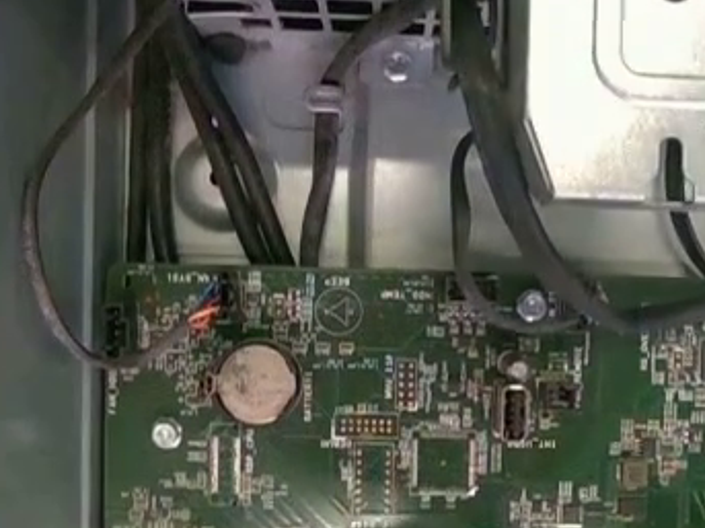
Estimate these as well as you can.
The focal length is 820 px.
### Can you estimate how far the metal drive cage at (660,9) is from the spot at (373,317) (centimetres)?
Straight line: 11.0cm.

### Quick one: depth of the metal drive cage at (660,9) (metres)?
Roughly 0.132m.

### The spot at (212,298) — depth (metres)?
The spot at (212,298) sits about 0.199m away.

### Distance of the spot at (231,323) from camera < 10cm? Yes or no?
No

